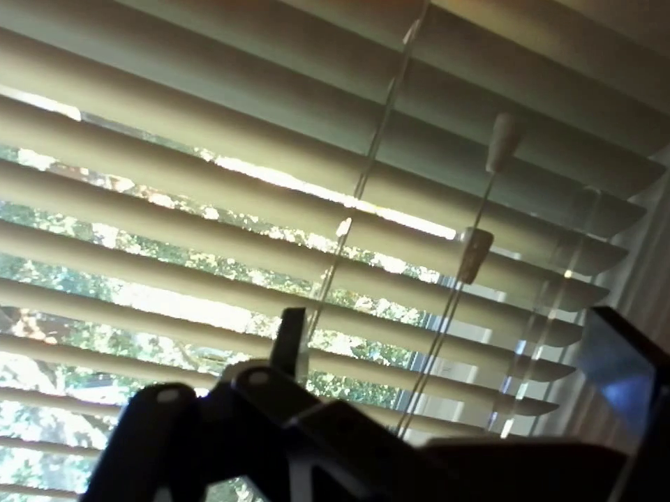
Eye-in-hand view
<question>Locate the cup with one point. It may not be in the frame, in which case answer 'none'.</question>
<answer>none</answer>
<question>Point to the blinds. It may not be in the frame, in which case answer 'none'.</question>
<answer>(110,164)</answer>
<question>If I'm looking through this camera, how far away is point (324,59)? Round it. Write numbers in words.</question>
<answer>Nineteen centimetres.</answer>
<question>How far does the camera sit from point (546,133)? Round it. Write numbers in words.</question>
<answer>Twenty-one centimetres.</answer>
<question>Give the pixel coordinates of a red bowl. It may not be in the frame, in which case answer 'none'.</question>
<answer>none</answer>
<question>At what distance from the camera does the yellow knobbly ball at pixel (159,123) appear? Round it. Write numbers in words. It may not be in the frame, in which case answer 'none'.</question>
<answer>none</answer>
